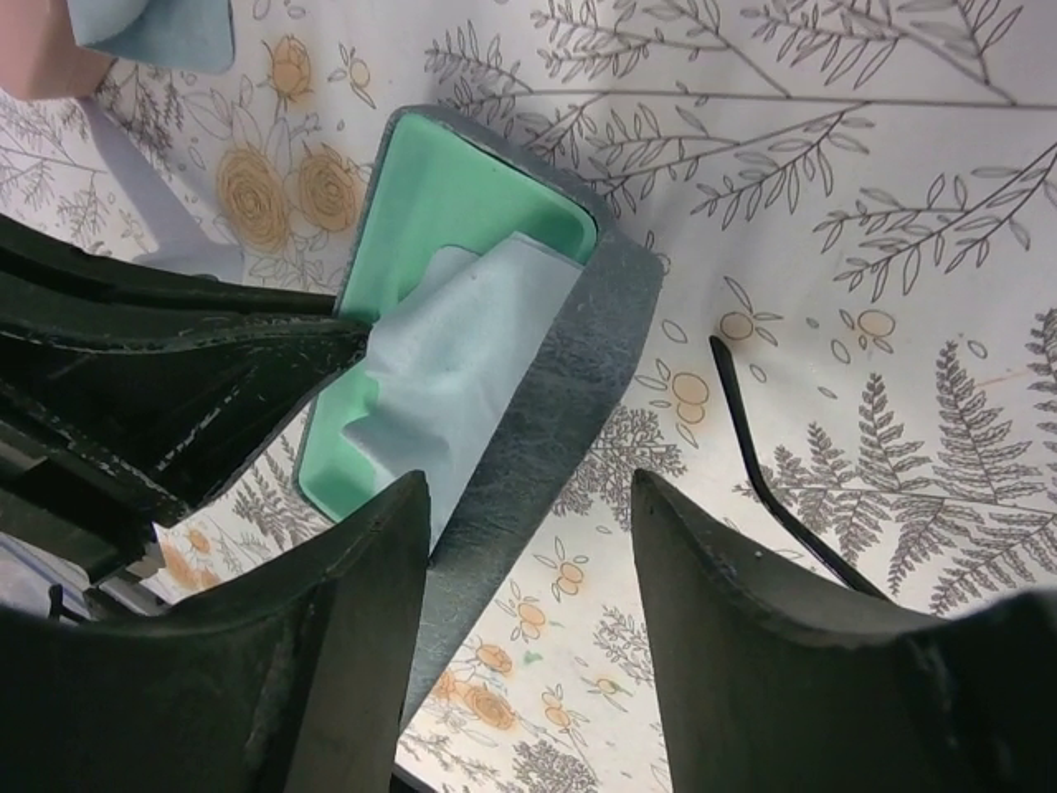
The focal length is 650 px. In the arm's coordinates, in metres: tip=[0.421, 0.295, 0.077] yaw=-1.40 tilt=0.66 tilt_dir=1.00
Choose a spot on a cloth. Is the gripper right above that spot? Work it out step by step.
Cloth: at (170, 33)
Where the gripper would land: (527, 487)
Gap right in the image ≈ -0.176 m
Gap up in the image ≈ 0.103 m
Image right, in the arm's axes = (cos(yaw), sin(yaw)) = (cos(-1.40), sin(-1.40)) = (0.170, -0.985)
Image up, in the arm's axes = (-sin(yaw), cos(yaw)) = (0.985, 0.170)
Move = gap right × image right + gap up × image up = -0.176 × (0.170, -0.985) + 0.103 × (0.985, 0.170) = (0.072, 0.191) m
New position = tip + move = (0.421, 0.295) + (0.072, 0.191) = (0.493, 0.486) m
Length of the move = √(0.072² + 0.191²) = 0.204 m
Lined up (within 0.02 m)? 0.204 ≥ 0.02, so no
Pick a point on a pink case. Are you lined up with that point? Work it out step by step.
Pink case: at (42, 61)
Where the gripper would land: (527, 487)
Gap right in the image ≈ -0.215 m
Gap up in the image ≈ 0.095 m
Image right, in the arm's axes = (cos(yaw), sin(yaw)) = (cos(-1.40), sin(-1.40)) = (0.170, -0.985)
Image up, in the arm's axes = (-sin(yaw), cos(yaw)) = (0.985, 0.170)
Move = gap right × image right + gap up × image up = -0.215 × (0.170, -0.985) + 0.095 × (0.985, 0.170) = (0.057, 0.228) m
New position = tip + move = (0.421, 0.295) + (0.057, 0.228) = (0.478, 0.523) m
Length of the move = √(0.057² + 0.228²) = 0.235 m
Lined up (within 0.02 m)? 0.235 ≥ 0.02, so no
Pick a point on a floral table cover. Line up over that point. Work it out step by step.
Floral table cover: at (831, 166)
Where the gripper would land: (527, 487)
Gap right in the image ≈ 0.046 m
Gap up in the image ≈ 0.066 m
Image right, in the arm's axes = (cos(yaw), sin(yaw)) = (cos(-1.40), sin(-1.40)) = (0.170, -0.985)
Image up, in the arm's axes = (-sin(yaw), cos(yaw)) = (0.985, 0.170)
Move = gap right × image right + gap up × image up = 0.046 × (0.170, -0.985) + 0.066 × (0.985, 0.170) = (0.073, -0.034) m
New position = tip + move = (0.421, 0.295) + (0.073, -0.034) = (0.494, 0.261) m
Length of the move = √(0.073² + (-0.034)²) = 0.081 m
Lined up to begin with (within 0.02 m)? 0.081 ≥ 0.02, so no
